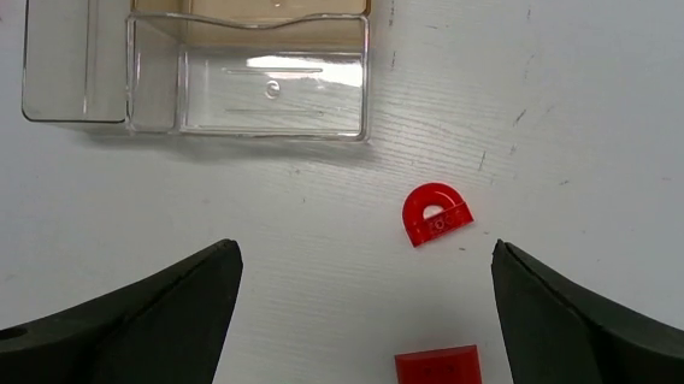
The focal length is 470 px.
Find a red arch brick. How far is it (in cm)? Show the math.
Pixel: (436, 214)
Opposite edges: (403, 224), (461, 197)
Span in the image = √((461 − 403)² + (224 − 197)²) = 64 px
Actual span ≈ 4.8 cm
Depth = focal length × actual span / span in the image = 470 × 4.8 / 64 = 35.2 cm
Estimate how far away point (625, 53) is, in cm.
35.8
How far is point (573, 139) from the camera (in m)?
0.358
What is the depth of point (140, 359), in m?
0.089
